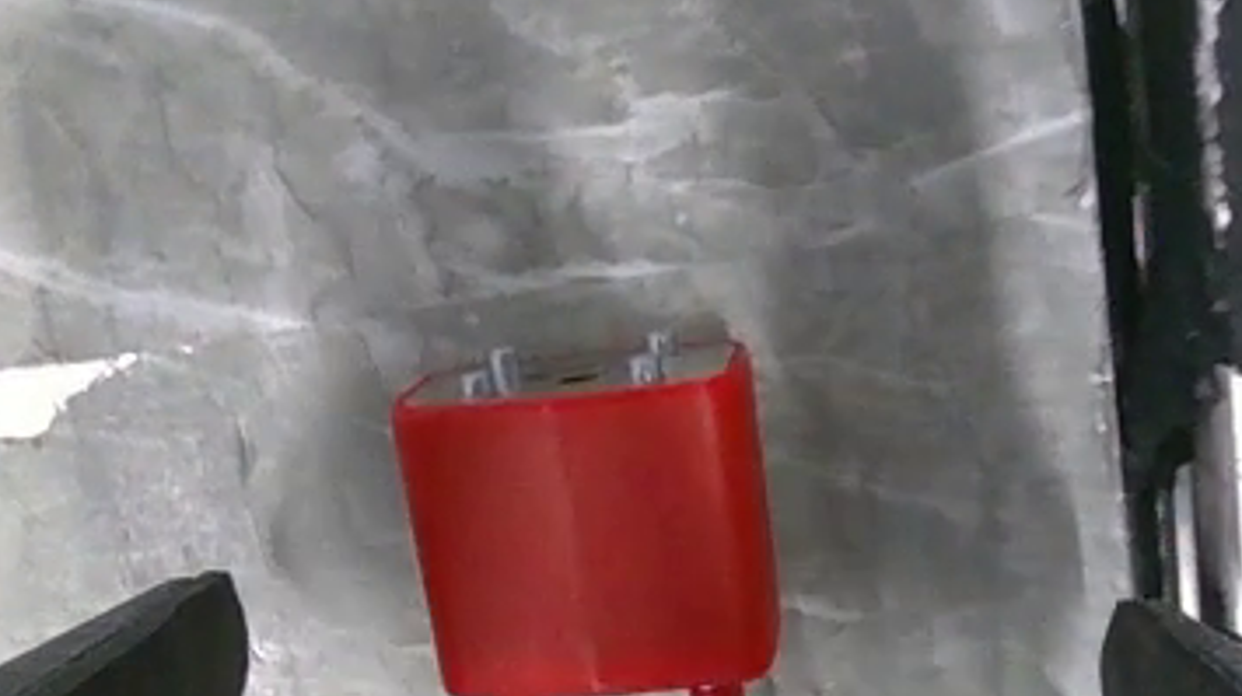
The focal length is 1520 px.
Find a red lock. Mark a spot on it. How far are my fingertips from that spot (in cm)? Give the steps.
Where the fingertips would meet: pixel (672, 628), depth ≈ 14.9 cm
Red lock: pixel (579, 459), depth ≈ 13.8 cm
Ahead = object depth - fingertip depth = 13.8 - 14.9 = -1.1 cm
Right of the fingertips ≈ -0.8 cm
Down from the fingertips ≈ -1.7 cm
Straight-line distance = √(ahead² + right² + down²) = √((-1.1)² + (-0.8)² + (-1.7)²) = 2.2 cm
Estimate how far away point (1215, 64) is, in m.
0.15
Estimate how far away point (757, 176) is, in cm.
15.0
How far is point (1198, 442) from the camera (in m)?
0.16
